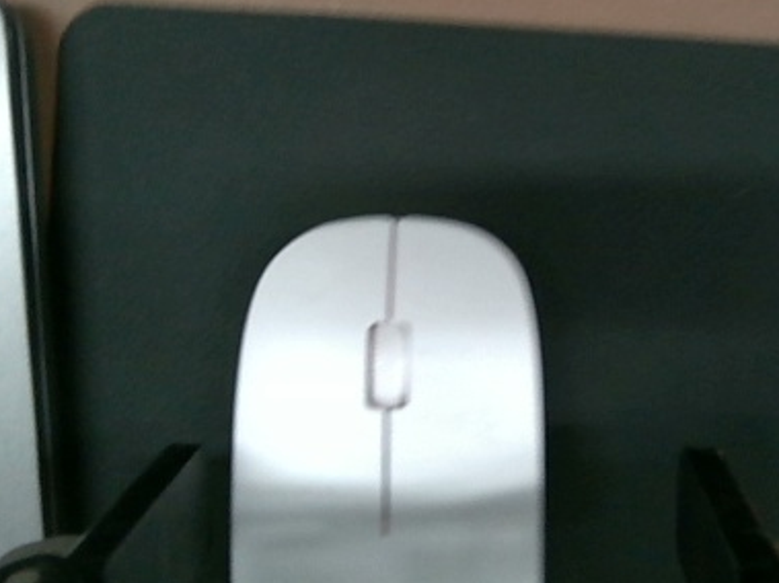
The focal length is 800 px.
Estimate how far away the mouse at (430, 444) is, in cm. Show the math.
Actual span: about 5.6 cm
Edge pixels: (233, 444), (541, 444)
Span in pixels = 541 - 233 = 308 px
Distance from the camera = focal length * actual span / span in pixels = 800 * 5.6 / 308 = 14.5 cm
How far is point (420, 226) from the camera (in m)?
0.161
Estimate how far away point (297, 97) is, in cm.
16.8
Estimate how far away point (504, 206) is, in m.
0.169
